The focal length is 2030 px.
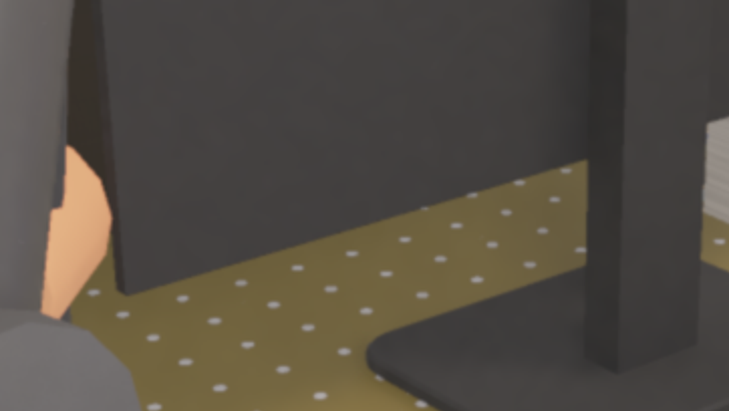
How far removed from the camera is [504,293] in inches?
43.11

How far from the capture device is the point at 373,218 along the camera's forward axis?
910 millimetres

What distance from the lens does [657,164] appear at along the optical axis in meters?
0.972

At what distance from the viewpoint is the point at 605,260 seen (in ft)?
3.233

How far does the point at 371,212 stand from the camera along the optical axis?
908 mm
